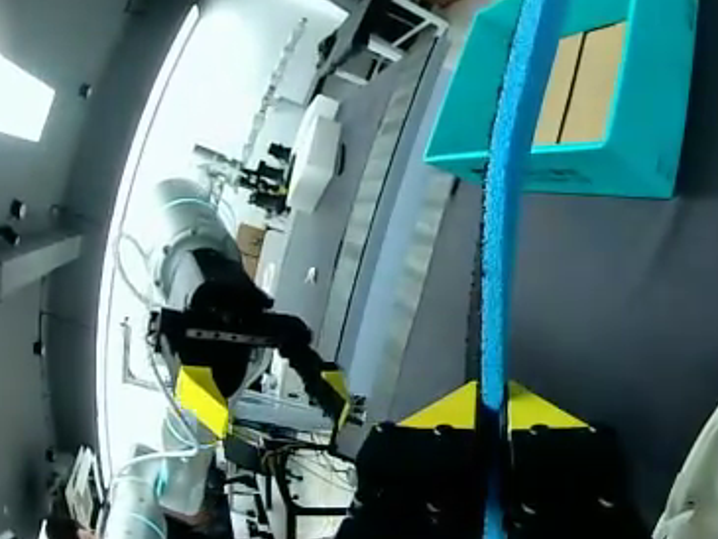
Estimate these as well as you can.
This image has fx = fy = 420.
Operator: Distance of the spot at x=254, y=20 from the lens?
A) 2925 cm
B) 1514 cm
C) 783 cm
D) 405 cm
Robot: D
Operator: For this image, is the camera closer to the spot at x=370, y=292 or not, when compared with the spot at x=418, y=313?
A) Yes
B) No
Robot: B
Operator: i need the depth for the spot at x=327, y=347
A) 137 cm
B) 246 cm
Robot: A
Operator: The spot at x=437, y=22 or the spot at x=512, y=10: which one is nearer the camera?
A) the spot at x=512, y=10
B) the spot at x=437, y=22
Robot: A
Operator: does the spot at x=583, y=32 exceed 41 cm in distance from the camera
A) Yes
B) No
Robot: A
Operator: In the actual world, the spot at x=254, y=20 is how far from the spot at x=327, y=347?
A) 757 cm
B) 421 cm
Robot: B
